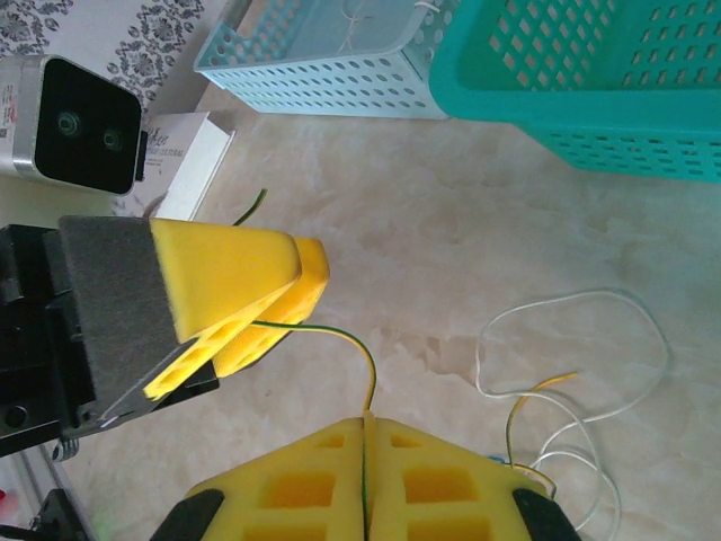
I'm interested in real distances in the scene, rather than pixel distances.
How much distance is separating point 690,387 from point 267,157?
40.4 centimetres

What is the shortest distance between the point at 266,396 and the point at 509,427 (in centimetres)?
18.8

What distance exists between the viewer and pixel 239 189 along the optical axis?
0.48 metres

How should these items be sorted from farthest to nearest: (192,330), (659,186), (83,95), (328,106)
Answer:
(328,106)
(659,186)
(83,95)
(192,330)

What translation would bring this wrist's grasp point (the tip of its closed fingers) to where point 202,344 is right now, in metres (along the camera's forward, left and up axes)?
(0.028, 0.044, 0.016)

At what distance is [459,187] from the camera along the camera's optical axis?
0.31 m

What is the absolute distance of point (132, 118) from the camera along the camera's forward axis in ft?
0.59

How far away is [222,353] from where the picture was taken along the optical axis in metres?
0.16

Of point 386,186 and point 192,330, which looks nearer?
point 192,330

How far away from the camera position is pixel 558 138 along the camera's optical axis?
0.695 ft

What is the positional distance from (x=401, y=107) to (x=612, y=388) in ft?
0.80

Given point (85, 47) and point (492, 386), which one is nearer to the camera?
point (492, 386)

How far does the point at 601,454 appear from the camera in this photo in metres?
0.20

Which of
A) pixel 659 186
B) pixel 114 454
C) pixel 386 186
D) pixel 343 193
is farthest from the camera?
pixel 114 454

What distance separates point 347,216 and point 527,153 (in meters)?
0.14

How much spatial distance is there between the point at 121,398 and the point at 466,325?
7.77 inches

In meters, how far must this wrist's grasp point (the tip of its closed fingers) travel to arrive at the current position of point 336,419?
0.21

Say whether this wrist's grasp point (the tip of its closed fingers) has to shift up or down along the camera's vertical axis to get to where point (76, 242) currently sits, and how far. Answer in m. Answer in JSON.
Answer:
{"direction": "up", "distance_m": 0.044}

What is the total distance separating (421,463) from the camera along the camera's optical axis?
71mm

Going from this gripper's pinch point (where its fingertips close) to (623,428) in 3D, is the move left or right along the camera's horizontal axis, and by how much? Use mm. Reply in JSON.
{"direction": "right", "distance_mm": 121}

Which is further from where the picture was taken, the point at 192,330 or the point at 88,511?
the point at 88,511

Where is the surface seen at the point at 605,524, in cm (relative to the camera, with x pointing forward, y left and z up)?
(19.4, -10.8, -11.1)

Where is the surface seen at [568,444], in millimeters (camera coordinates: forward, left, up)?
(214, -101, -82)

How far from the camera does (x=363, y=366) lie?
300 mm

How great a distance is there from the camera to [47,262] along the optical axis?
0.14 metres

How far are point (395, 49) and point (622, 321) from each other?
0.661 feet

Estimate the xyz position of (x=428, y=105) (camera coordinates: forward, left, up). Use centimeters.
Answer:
(32.4, -5.0, 12.5)
